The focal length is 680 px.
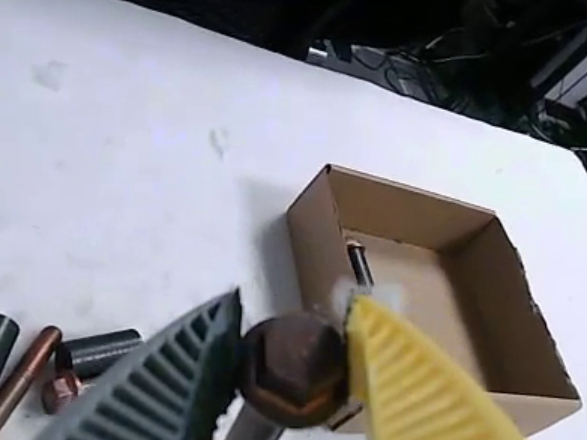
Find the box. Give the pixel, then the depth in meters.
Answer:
[404, 194], 0.431 meters

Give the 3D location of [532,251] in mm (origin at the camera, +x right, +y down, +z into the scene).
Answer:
(201, 26, 567)

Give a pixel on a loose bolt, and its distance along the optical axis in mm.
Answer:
(3, 406), 265 mm

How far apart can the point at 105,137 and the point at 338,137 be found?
7.52 inches

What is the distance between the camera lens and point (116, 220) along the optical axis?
361 mm

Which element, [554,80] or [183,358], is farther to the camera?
[554,80]

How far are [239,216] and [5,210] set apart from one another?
5.21 inches

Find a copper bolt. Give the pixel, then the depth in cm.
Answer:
(293, 367), 11.4 cm

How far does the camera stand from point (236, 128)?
1.509 feet

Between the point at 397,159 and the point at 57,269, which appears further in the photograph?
the point at 397,159

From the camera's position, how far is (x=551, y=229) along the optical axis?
61.1cm

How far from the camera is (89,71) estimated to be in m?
0.420

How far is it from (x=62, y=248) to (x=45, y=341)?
0.187 feet

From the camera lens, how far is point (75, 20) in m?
0.443

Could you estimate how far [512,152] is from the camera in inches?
26.26

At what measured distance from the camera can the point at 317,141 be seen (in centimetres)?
50.0

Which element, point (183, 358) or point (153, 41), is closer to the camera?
point (183, 358)

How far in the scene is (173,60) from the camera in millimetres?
471

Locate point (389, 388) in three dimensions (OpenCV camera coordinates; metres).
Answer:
(0.015, 0.026, 0.104)

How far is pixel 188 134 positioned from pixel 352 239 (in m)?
0.124
